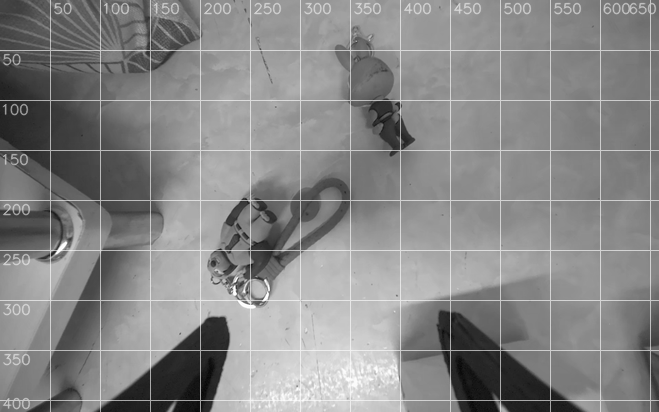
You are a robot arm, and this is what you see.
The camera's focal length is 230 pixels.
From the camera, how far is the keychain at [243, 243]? 168 mm
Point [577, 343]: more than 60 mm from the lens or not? Yes
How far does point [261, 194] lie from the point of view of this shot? 190 mm
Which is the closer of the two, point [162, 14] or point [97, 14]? Point [97, 14]
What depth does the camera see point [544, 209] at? 159 mm
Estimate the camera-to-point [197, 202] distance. 198 mm
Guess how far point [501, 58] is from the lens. 171 mm
